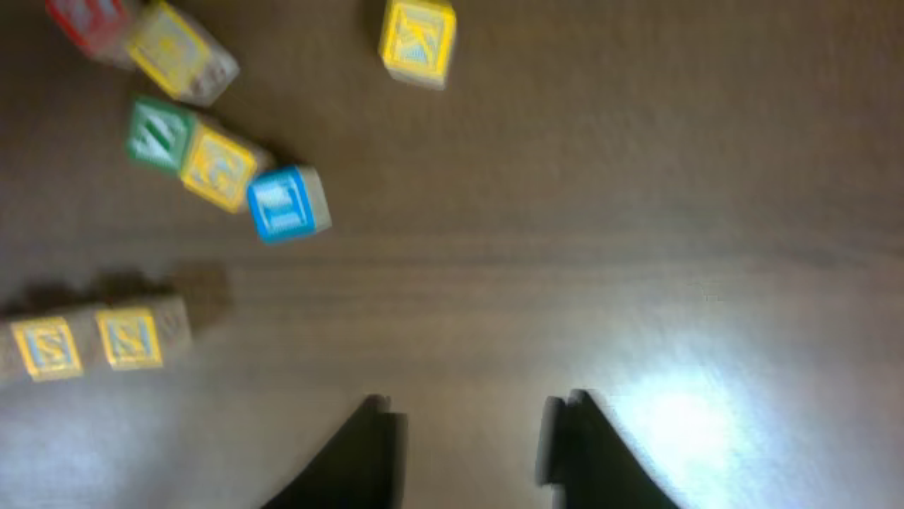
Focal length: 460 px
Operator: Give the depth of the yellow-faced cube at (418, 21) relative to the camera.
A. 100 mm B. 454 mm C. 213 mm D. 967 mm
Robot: C
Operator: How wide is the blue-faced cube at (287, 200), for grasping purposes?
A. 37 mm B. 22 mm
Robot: A
